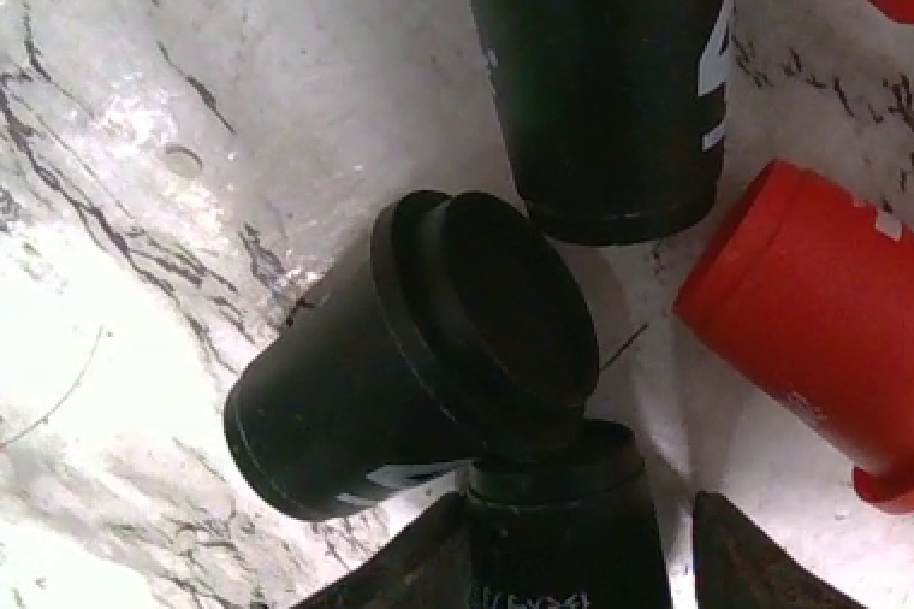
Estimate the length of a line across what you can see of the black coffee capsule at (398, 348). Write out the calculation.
True size ~ 4.8 cm
Edges: (228, 400), (580, 294)
Apparent size = sqrt((580 - 228)**2 + (400 - 294)**2) = 368 px
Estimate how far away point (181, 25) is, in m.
0.119
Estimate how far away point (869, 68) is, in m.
0.123
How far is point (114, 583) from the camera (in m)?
0.156
